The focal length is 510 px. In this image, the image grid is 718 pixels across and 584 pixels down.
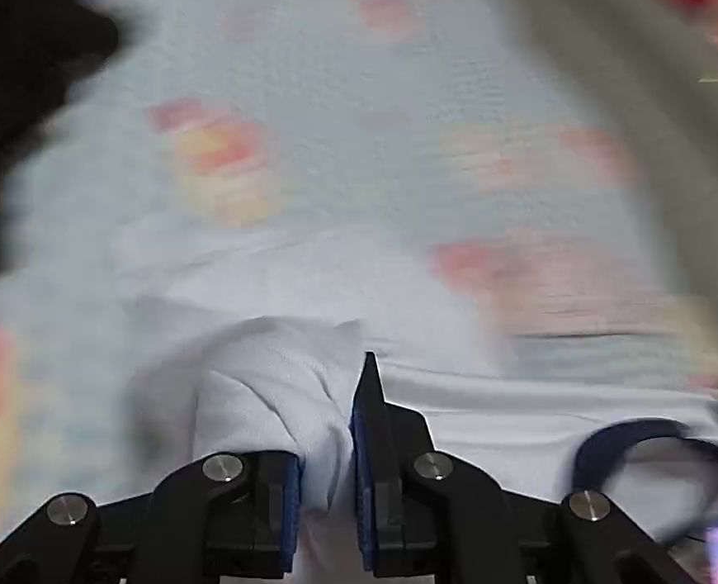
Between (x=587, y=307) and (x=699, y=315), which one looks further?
(x=699, y=315)

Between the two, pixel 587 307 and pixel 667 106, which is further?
pixel 667 106

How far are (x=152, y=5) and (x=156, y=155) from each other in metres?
0.257

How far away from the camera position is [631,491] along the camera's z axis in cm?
17.2

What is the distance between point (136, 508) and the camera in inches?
2.91

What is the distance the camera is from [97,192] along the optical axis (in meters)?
0.320

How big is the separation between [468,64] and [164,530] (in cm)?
99.1

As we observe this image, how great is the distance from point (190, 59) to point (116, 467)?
1.364 ft

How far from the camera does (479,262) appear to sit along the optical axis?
635mm

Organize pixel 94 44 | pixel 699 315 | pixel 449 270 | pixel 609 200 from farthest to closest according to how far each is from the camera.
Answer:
pixel 609 200 → pixel 699 315 → pixel 449 270 → pixel 94 44

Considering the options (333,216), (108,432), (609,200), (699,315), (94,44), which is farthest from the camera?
(609,200)

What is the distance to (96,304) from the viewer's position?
0.935 feet

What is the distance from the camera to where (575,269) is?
0.665 metres

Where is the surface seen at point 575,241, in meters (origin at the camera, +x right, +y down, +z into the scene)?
(0.328, -0.069, 0.716)

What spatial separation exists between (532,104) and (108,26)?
2.664 feet

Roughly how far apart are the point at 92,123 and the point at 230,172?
131 millimetres

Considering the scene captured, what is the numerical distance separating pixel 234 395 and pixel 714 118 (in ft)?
3.961

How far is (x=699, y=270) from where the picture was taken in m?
0.809

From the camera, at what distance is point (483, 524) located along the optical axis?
2.71 inches

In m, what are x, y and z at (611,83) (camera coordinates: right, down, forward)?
(0.629, -0.487, 1.052)

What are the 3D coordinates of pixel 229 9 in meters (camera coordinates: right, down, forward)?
(-0.169, -0.373, 0.583)

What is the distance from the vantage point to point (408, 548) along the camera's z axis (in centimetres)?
7.1

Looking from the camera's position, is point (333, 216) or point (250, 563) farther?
point (333, 216)
